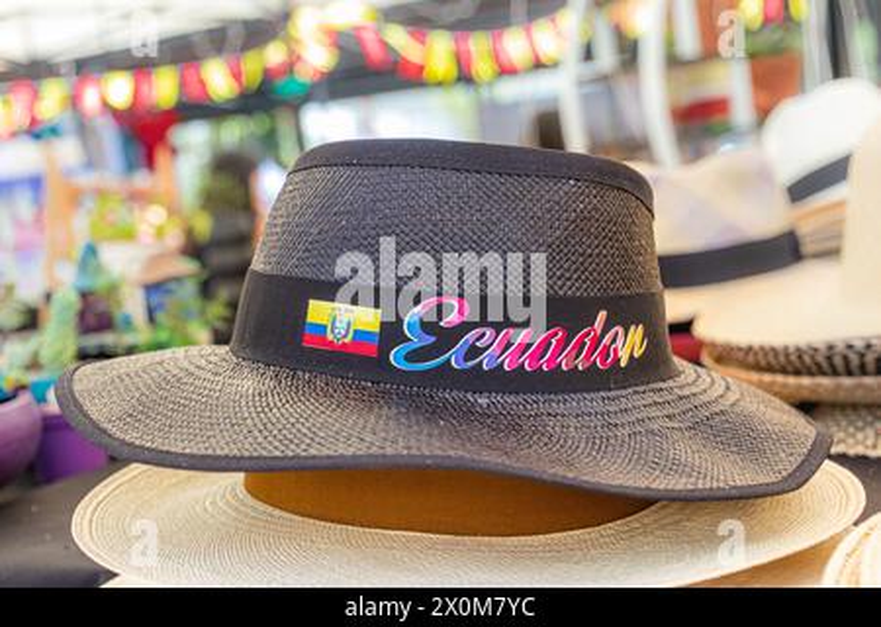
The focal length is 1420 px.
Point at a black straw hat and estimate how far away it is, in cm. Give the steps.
Position in the image: (457, 359)
Edge pixels: (69, 371), (827, 441)
Size in the image = sqrt((827 - 69)^2 + (441 - 371)^2) = 761 px
Actual size: about 32.0 cm
Depth = focal length * actual size / size in the image = 1420 * 32.0 / 761 = 59.7 cm
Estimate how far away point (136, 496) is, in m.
0.684
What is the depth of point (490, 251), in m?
0.593
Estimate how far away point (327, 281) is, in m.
0.602
